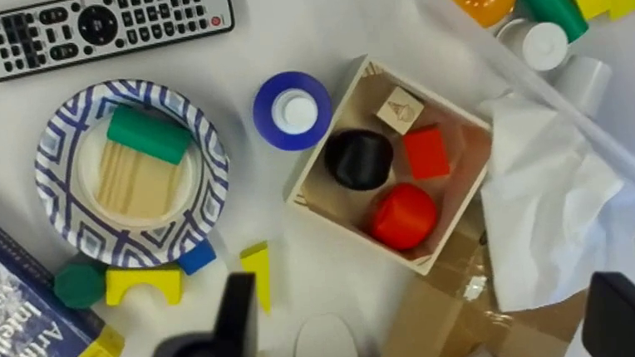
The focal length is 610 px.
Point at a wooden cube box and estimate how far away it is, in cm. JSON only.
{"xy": [342, 206], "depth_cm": 55.5}
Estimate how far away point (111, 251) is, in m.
0.505
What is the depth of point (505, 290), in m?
0.532
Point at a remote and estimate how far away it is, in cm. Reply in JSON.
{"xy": [57, 34], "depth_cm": 48.0}
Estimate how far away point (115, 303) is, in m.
0.522
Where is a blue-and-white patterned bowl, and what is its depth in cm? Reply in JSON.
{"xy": [124, 246], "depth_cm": 51.2}
